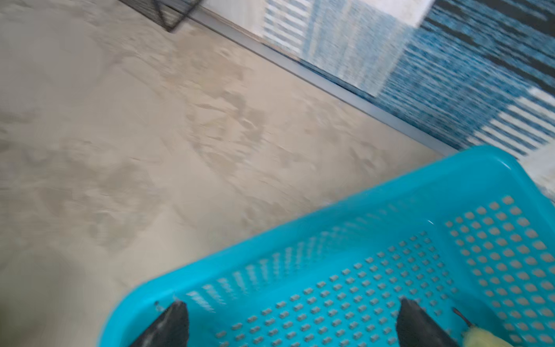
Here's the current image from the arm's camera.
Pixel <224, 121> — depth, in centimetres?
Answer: 34.8cm, roughly.
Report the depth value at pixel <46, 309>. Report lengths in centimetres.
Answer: About 25.8cm.
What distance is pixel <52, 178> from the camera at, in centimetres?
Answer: Estimated at 30.4cm.
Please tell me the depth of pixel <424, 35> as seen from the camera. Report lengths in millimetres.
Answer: 296mm, roughly.
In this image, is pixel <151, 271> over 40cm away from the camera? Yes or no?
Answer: No
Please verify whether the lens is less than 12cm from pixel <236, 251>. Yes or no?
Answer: No
